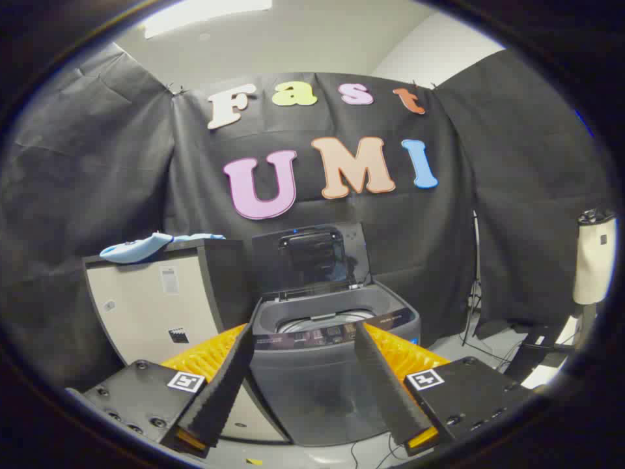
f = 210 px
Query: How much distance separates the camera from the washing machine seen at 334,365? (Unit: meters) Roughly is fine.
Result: The distance between the lens and the washing machine seen at 334,365 is 0.34 meters.
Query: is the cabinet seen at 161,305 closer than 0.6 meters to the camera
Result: Yes.
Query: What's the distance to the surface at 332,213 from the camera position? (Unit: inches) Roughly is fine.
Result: The range from the camera to the surface at 332,213 is 33 inches.
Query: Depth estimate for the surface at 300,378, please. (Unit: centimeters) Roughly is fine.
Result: Along the camera's viewing axis, the surface at 300,378 is 34 centimeters out.
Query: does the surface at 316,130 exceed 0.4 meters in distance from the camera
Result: Yes.
